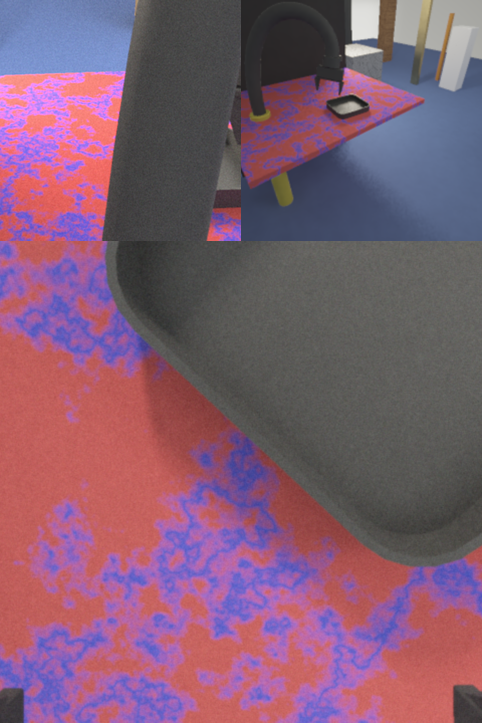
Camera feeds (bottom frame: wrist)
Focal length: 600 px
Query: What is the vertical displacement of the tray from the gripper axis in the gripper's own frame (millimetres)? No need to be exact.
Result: up: 95 millimetres
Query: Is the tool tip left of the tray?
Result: yes
